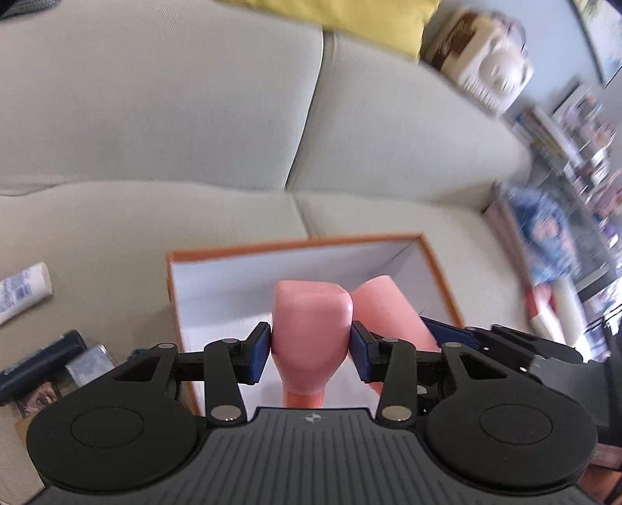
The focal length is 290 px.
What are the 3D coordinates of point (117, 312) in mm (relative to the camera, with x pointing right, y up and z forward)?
(-212, -49, 262)

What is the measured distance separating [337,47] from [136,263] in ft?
1.351

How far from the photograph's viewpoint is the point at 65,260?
10.04 inches

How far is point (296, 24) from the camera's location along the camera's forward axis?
0.312 m

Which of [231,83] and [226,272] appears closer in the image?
[226,272]

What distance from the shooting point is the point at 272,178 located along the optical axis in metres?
0.449

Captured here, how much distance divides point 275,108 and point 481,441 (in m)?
0.430

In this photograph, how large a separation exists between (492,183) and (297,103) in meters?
0.595

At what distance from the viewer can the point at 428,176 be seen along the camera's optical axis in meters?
0.576

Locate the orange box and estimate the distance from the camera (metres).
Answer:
[294, 246], 0.250 metres

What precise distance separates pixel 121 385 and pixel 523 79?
0.861 m

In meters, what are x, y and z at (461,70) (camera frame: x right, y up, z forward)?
(0.304, 0.407, 0.457)

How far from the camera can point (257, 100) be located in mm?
358

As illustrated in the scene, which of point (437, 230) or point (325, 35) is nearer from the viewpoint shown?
point (325, 35)

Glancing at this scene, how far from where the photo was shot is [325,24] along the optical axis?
334mm

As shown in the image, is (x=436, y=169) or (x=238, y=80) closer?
(x=238, y=80)

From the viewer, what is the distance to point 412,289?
1.132ft

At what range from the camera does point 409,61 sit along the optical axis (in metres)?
0.426
